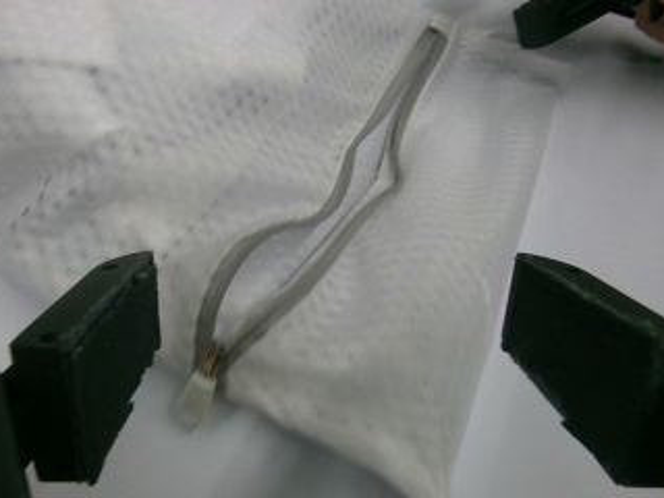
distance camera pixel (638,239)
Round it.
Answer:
Depth: 22 centimeters.
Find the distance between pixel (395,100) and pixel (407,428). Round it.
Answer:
It's about 17 centimeters.
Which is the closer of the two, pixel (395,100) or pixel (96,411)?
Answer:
That would be pixel (96,411).
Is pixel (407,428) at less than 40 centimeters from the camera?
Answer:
yes
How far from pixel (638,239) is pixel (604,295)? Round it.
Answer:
Looks like 18 centimeters.
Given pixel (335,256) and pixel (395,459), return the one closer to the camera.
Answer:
Pretty sure it's pixel (395,459).
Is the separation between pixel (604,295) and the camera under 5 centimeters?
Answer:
no
